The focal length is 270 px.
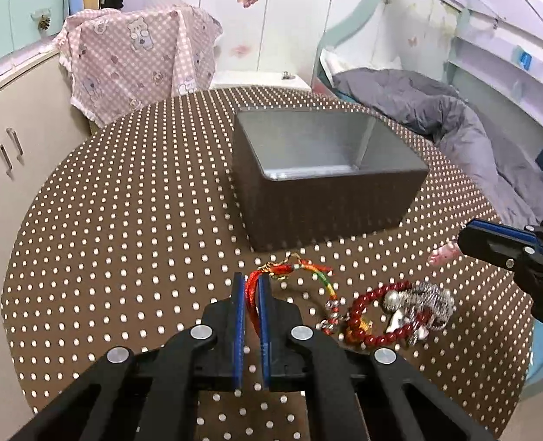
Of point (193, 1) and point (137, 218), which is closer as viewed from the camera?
point (137, 218)

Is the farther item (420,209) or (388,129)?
(420,209)

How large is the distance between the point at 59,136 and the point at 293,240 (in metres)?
0.96

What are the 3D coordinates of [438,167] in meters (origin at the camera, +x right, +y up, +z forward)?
(0.244, 0.075, 0.330)

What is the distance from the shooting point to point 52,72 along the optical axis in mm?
565

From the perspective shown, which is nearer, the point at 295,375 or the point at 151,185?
the point at 295,375

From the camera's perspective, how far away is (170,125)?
0.991 ft

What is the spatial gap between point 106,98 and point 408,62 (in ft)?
6.36

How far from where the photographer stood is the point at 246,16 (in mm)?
1245

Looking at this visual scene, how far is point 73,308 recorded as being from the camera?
0.438 ft

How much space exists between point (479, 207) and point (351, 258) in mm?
242

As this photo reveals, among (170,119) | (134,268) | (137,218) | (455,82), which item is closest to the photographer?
(134,268)

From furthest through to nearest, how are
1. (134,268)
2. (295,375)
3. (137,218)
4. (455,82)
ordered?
(455,82) > (137,218) > (134,268) > (295,375)

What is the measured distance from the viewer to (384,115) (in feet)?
3.75

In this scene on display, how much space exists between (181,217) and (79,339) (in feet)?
0.40

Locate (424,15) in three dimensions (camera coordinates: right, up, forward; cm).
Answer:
(114.0, 144.4, 125.0)

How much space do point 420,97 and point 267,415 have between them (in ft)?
4.66

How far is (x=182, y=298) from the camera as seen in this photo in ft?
0.52

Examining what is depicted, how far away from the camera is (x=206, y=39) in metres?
1.08

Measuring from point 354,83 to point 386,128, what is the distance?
1258 millimetres

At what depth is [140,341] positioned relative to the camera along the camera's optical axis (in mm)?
132

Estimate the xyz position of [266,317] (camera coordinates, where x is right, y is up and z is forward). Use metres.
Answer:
(-0.002, -0.033, 0.087)

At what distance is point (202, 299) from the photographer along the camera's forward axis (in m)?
0.16
